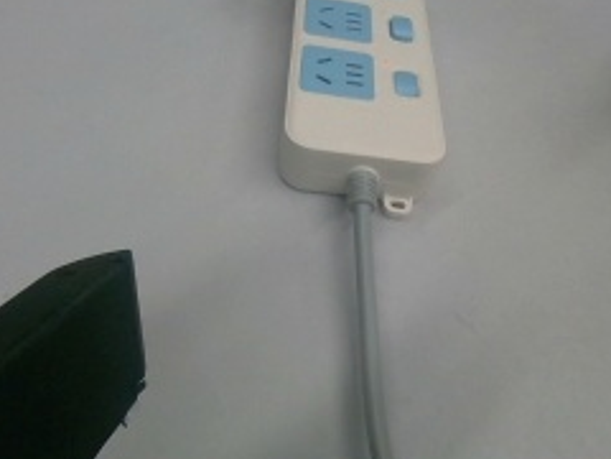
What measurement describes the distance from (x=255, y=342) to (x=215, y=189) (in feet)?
0.240

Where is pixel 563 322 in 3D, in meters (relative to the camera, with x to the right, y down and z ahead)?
(0.111, 0.040, 0.226)

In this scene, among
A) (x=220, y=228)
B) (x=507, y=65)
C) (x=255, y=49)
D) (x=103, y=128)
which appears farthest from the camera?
(x=507, y=65)

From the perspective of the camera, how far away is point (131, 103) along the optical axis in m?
0.270

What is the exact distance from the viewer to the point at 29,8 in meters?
0.301

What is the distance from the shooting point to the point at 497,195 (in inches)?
10.40

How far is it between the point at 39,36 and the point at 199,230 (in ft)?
0.470

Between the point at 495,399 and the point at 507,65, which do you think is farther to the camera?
the point at 507,65

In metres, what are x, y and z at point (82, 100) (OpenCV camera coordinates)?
(-0.103, -0.060, 0.268)

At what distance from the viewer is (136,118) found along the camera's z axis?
26.4 centimetres

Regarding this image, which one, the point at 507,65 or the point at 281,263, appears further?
the point at 507,65

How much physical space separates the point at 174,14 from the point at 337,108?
5.12 inches

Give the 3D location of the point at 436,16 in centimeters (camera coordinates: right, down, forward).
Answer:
(8.4, -13.6, 34.6)

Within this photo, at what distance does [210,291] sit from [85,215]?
61 mm

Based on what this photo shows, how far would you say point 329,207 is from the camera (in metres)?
0.247

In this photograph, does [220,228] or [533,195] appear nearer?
[220,228]

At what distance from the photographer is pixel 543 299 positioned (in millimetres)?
232

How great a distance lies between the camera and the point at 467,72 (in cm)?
31.7

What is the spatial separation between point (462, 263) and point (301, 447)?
104mm

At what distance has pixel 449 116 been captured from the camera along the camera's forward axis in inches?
11.56

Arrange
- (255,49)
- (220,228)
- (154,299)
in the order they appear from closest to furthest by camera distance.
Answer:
(154,299)
(220,228)
(255,49)

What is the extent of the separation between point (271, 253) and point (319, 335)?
4.1 cm

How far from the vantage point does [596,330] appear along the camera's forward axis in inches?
8.90
